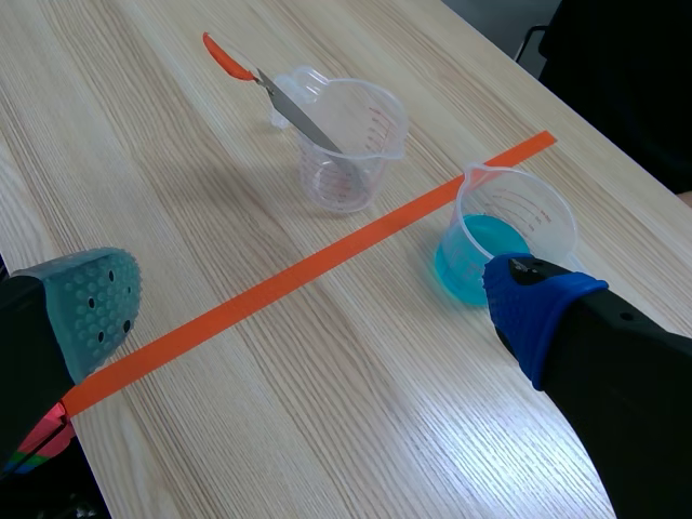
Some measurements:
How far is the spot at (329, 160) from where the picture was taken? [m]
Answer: 0.323 meters.
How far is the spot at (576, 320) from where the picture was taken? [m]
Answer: 0.082 meters.
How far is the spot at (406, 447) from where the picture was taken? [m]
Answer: 0.304 meters.
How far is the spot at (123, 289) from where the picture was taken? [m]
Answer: 0.101 meters.
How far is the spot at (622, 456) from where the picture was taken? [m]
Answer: 0.071 meters.
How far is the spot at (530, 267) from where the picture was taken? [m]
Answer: 0.096 meters.
